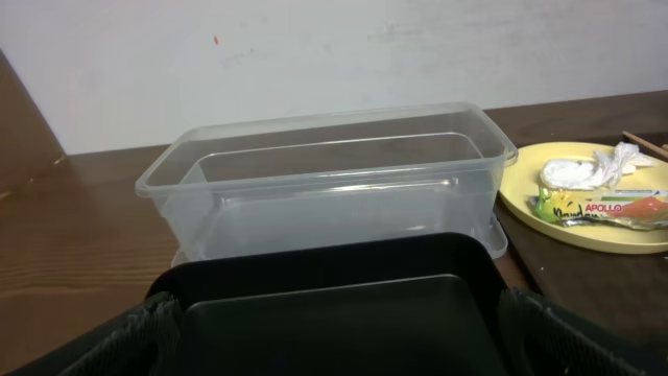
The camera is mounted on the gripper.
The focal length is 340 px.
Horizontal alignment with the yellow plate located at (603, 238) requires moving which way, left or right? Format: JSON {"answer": "right"}
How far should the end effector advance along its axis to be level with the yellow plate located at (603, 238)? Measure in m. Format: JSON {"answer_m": 0.184}
